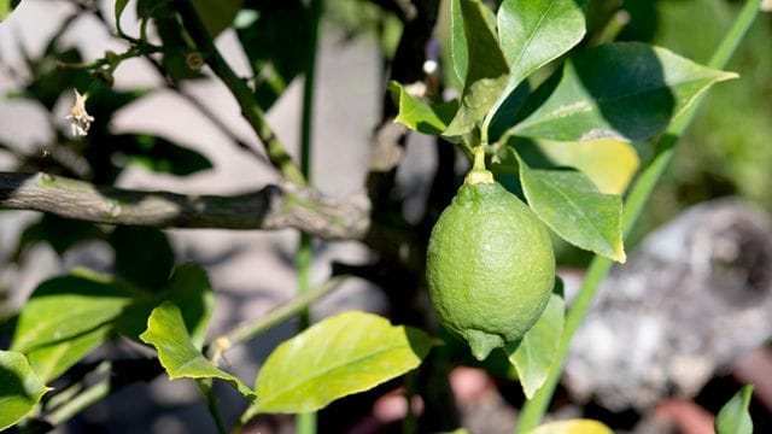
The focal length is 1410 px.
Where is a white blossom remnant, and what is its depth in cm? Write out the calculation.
Location: (80, 116)
Edge pixels: (76, 89), (80, 136)
Apparent size = √((80 - 76)² + (136 - 89)²) = 47 px
Actual size ≈ 1.9 cm
Distance from the camera = focal length · actual size / apparent size = 1410 · 1.9 / 47 = 57.0 cm
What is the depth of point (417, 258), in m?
0.684
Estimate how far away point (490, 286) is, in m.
0.502
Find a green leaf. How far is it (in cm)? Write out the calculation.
Location: (615, 95)
Edge pixels: (512, 119), (734, 74)
Apparent size = √((734 - 512)² + (119 - 74)²) = 227 px
Actual size ≈ 9.2 cm
Distance from the camera = focal length · actual size / apparent size = 1410 · 9.2 / 227 = 57.1 cm
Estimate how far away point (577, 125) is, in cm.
56.8
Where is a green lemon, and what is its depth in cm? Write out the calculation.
Location: (487, 265)
Edge pixels: (483, 169), (485, 357)
Apparent size = √((485 - 483)² + (357 - 169)²) = 188 px
Actual size ≈ 6.8 cm
Distance from the camera = focal length · actual size / apparent size = 1410 · 6.8 / 188 = 51.0 cm
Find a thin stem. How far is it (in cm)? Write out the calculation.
Location: (272, 317)
Edge pixels: (208, 353), (345, 277)
Apparent size = √((345 - 208)² + (353 - 277)²) = 157 px
Actual size ≈ 7.3 cm
Distance from the camera = focal length · actual size / apparent size = 1410 · 7.3 / 157 = 65.6 cm
